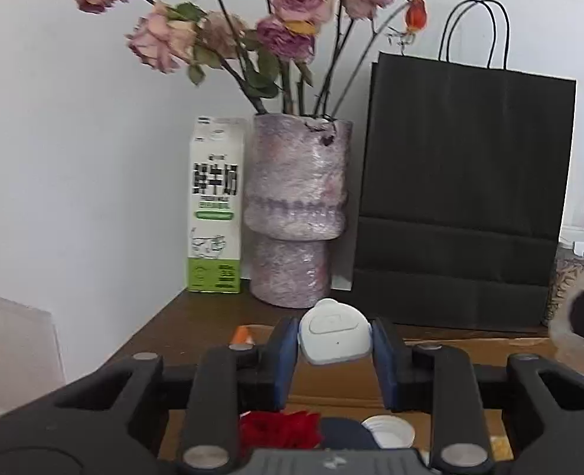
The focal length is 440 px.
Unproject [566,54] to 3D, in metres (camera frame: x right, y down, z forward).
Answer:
(0.402, -0.271, 0.520)

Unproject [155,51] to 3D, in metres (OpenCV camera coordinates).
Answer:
(-0.143, -0.187, 0.407)

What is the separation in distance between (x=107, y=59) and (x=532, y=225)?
69.4 cm

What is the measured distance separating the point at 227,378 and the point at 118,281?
0.72m

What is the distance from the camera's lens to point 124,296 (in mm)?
749

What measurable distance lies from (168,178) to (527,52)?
58.3 cm

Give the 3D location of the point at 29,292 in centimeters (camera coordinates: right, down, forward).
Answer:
(-54.9, 11.8, 79.9)

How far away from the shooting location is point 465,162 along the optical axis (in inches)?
19.42

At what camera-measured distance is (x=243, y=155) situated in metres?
0.56

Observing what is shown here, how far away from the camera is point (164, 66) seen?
1.383ft

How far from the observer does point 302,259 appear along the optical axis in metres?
0.56

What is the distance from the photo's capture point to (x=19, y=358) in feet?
2.78

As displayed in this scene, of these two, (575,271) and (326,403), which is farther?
(575,271)

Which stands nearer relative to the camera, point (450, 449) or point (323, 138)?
point (450, 449)

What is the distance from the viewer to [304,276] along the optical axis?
564 millimetres

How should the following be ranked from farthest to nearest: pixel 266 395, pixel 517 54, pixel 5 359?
pixel 5 359 > pixel 517 54 > pixel 266 395

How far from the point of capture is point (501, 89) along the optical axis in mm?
468

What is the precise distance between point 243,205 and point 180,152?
171 millimetres

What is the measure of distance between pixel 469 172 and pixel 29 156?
2.480 feet

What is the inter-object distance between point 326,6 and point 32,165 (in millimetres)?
630

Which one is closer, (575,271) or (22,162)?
(575,271)

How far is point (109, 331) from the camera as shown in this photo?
2.544ft

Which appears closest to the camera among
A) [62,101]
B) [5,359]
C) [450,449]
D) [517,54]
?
[450,449]
